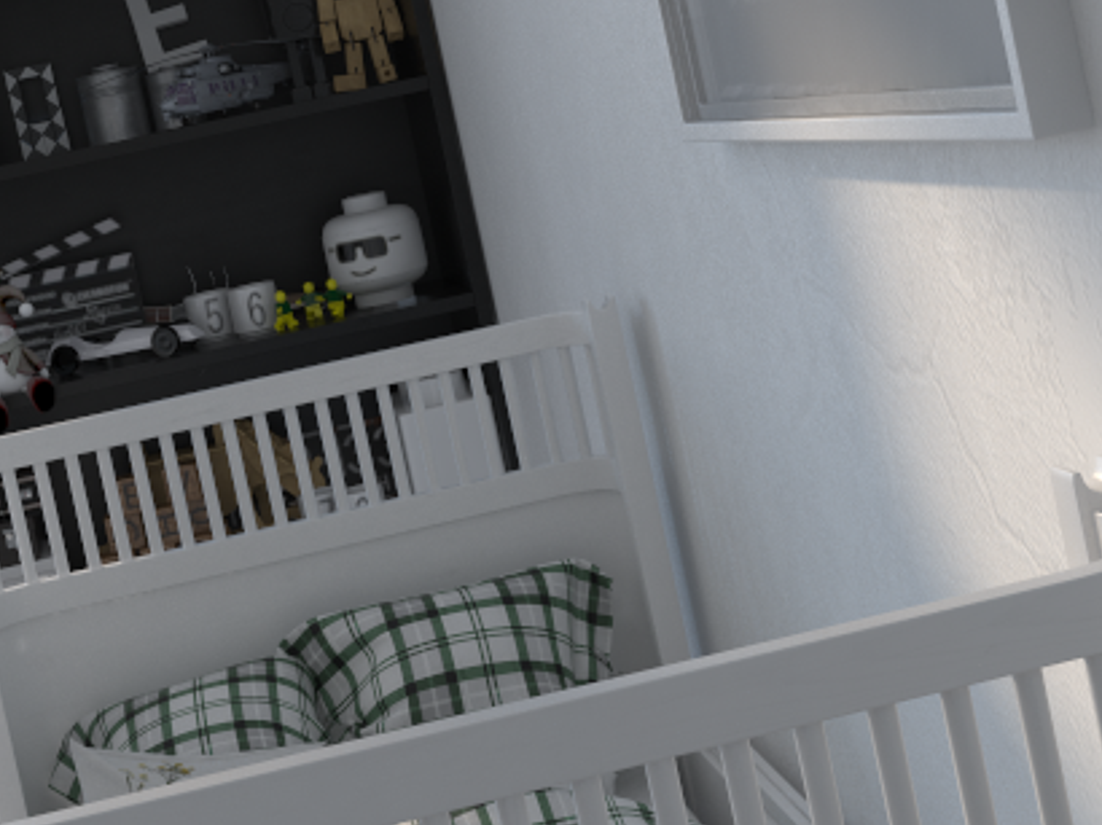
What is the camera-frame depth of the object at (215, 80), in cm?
334.5
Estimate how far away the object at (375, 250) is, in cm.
338.0
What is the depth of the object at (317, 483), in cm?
354.1
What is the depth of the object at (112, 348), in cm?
330.5
